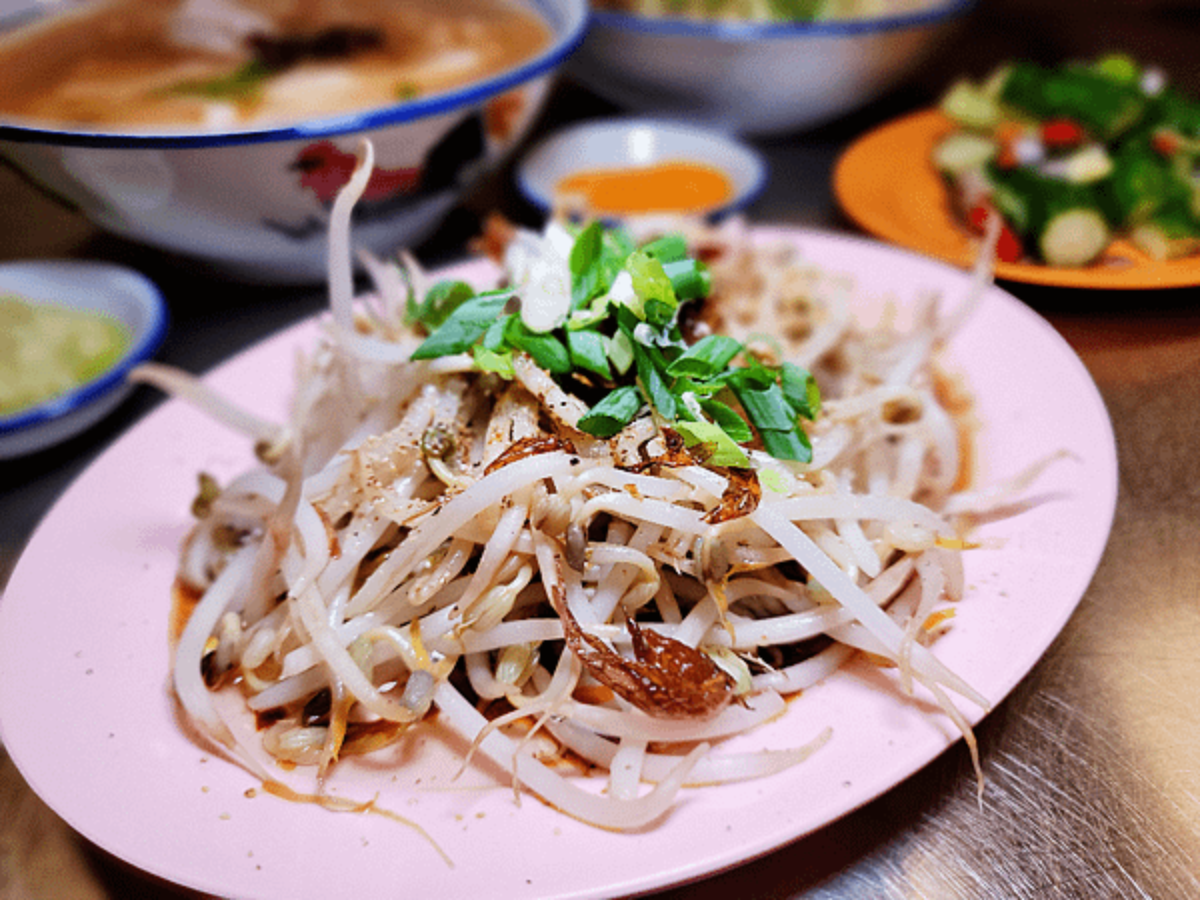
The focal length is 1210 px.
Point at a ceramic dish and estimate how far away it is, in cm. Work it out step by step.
Pixel: (639, 155)
Opposite edges: (527, 155), (765, 163)
Size in pixels = √((765 − 527)² + (163 − 155)²) = 238 px
Physical size ≈ 8.6 cm
Depth = focal length × physical size ÷ size in pixels = 1210 × 8.6 ÷ 238 = 43.7 cm
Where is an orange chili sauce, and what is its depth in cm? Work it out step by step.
Pixel: (649, 189)
Opposite edges: (557, 189), (733, 187)
Size in pixels = √((733 − 557)² + (189 − 187)²) = 176 px
Physical size ≈ 6.0 cm
Depth = focal length × physical size ÷ size in pixels = 1210 × 6.0 ÷ 176 = 41.2 cm
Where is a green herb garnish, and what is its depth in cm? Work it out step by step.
Pixel: (633, 351)
Opposite edges: (437, 287), (817, 415)
Size in pixels = √((817 − 437)² + (415 − 287)²) = 401 px
Physical size ≈ 8.6 cm
Depth = focal length × physical size ÷ size in pixels = 1210 × 8.6 ÷ 401 = 26.0 cm
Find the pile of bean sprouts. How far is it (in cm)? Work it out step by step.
Pixel: (575, 545)
Opposite edges: (185, 581), (971, 503)
Size in pixels = √((971 − 185)² + (581 − 503)²) = 790 px
Physical size ≈ 16.5 cm
Depth = focal length × physical size ÷ size in pixels = 1210 × 16.5 ÷ 790 = 25.3 cm
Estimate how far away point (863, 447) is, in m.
0.28
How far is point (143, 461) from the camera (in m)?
0.30
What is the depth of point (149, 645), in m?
0.26
